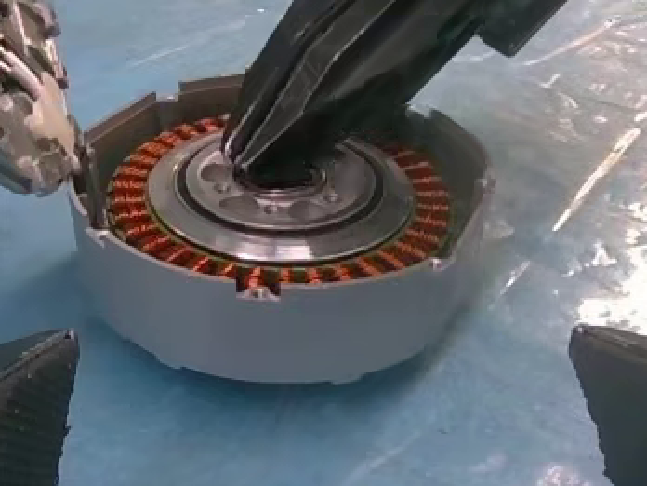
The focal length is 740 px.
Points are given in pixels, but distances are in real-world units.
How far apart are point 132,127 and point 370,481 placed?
0.330ft

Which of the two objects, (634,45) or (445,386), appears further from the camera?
(634,45)

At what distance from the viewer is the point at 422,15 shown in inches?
6.24

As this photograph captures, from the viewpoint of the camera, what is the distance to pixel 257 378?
14.3cm

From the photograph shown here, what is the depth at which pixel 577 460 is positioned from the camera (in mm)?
145

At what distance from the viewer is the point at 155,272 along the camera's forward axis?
5.33 inches

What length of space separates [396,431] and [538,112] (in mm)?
171

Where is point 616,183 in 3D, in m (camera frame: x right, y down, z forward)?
(0.091, -0.018, 0.240)

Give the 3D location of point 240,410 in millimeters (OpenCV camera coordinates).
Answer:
(-17, 35, 148)

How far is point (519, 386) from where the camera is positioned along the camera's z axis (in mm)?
161

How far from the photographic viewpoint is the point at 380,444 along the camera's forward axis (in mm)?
144

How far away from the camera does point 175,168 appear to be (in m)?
0.17

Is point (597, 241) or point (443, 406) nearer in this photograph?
point (443, 406)

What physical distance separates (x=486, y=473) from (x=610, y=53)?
0.25 metres

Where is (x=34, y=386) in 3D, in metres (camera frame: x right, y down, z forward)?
(-0.035, 0.017, 0.084)

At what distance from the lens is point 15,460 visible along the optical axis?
0.253 ft

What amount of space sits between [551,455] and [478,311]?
44 mm

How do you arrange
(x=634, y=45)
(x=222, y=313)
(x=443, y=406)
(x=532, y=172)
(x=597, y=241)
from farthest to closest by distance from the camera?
(x=634, y=45)
(x=532, y=172)
(x=597, y=241)
(x=443, y=406)
(x=222, y=313)

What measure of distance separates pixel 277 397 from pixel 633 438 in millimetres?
76

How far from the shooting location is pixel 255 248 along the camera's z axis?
14.5 cm

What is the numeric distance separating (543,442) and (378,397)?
34 mm

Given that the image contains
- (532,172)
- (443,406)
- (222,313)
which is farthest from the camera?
(532,172)

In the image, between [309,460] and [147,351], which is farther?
[147,351]
